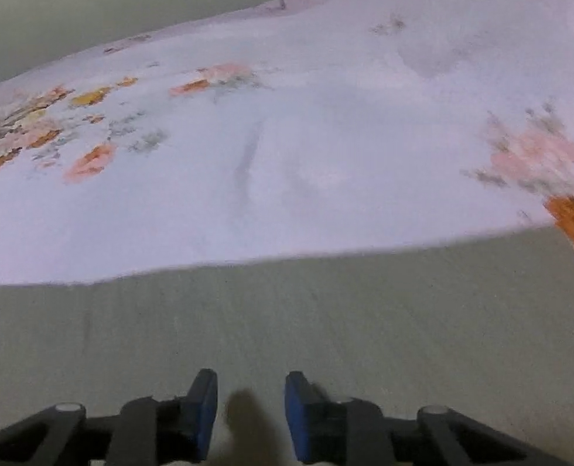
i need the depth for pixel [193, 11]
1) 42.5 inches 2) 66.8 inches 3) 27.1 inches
2
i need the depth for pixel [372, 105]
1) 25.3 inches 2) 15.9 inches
2
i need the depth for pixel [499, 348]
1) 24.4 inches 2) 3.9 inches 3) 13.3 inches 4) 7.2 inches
4
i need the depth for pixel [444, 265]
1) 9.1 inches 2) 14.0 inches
1
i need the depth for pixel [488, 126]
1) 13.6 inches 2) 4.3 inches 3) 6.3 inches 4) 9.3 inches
1
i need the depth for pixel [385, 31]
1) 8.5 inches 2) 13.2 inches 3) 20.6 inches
3
